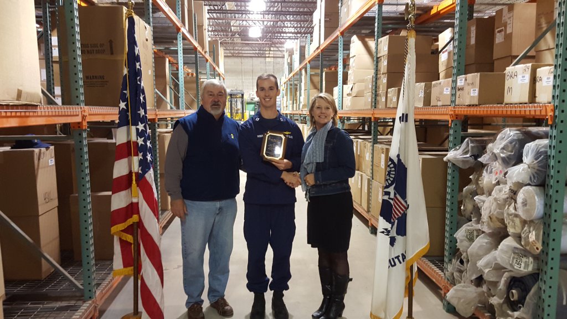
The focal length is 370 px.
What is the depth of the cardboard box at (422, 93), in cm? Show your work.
Opposite edges: (423, 82), (422, 106)
Real span ≈ 24.7 cm
Apparent span = √((423 − 422)² + (106 − 82)²) = 24 px
Depth = focal length × real span ÷ apparent span = 370 × 24.7 ÷ 24 = 380.8 cm
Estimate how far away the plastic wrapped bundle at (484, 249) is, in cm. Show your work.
Opposite edges: (497, 232), (469, 279)
Real span ≈ 39.5 cm
Apparent span = √((497 − 469)² + (279 − 232)²) = 55 px
Depth = focal length × real span ÷ apparent span = 370 × 39.5 ÷ 55 = 265.7 cm
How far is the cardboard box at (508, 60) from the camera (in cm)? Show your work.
Opposite edges: (493, 67), (535, 56)
Real span ≈ 35.8 cm
Apparent span = √((535 − 493)² + (67 − 56)²) = 43 px
Depth = focal length × real span ÷ apparent span = 370 × 35.8 ÷ 43 = 308.0 cm
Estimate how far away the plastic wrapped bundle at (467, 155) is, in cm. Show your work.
Opposite edges: (443, 160), (492, 138)
Real span ≈ 42.3 cm
Apparent span = √((492 − 443)² + (160 − 138)²) = 54 px
Depth = focal length × real span ÷ apparent span = 370 × 42.3 ÷ 54 = 289.8 cm
